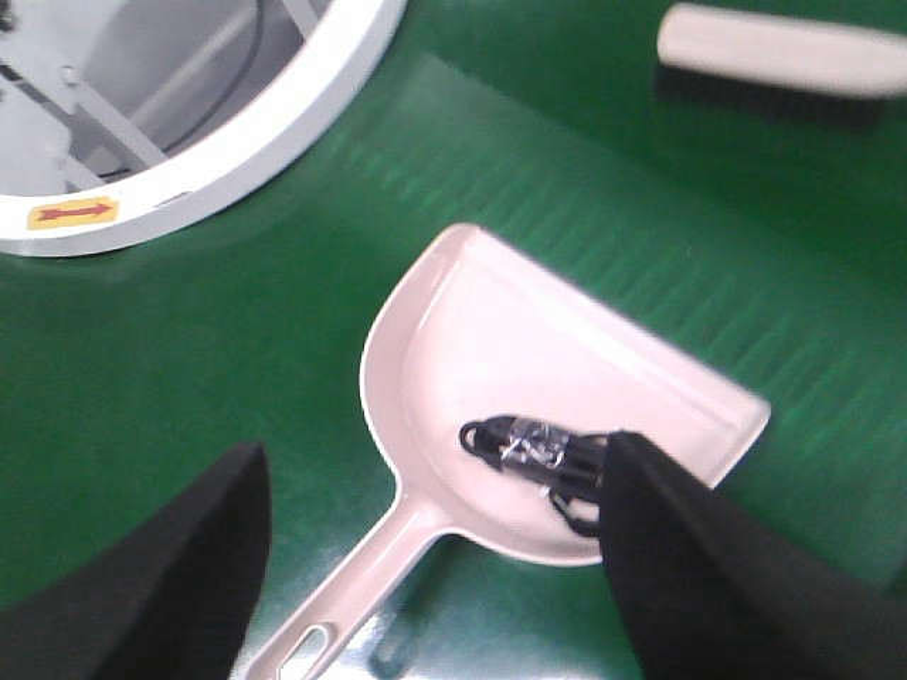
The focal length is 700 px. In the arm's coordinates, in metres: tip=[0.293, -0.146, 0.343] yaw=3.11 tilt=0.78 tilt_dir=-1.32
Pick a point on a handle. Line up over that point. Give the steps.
Handle: pixel (350, 594)
Where the gripper would land: (560, 548)
Gap right in the image ≈ -0.104 m
Gap up in the image ≈ -0.023 m
Image right, in the arm's axes = (cos(yaw), sin(yaw)) = (cos(3.11), sin(3.11)) = (-1.000, 0.032)
Image up, in the arm's axes = (-sin(yaw), cos(yaw)) = (-0.032, -1.000)
Move = gap right × image right + gap up × image up = -0.104 × (-1.000, 0.032) + (-0.023) × (-0.032, -1.000) = (0.105, 0.020) m
New position = tip + move = (0.293, -0.146) + (0.105, 0.020) = (0.398, -0.126) m
Length of the move = √(0.105² + 0.020²) = 0.107 m
Lined up already (within 0.02 m)? 0.107 ≥ 0.02, so no
